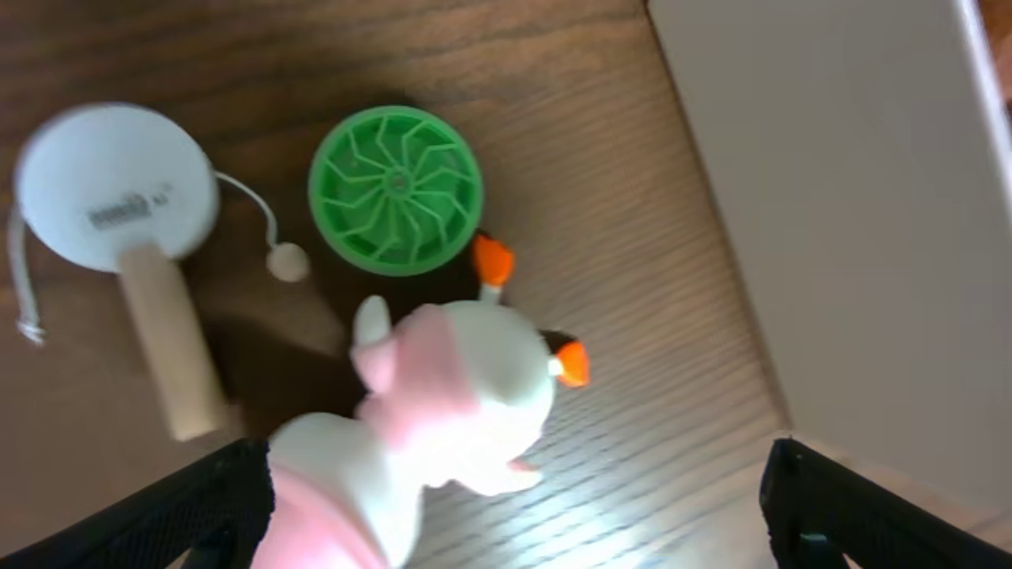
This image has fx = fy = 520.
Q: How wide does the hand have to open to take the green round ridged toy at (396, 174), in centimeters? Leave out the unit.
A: 5.2
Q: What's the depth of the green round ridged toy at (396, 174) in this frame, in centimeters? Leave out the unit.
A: 15.3
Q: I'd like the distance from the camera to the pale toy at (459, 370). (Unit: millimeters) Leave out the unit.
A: 141
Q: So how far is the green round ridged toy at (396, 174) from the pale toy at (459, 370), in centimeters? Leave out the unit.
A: 6.1
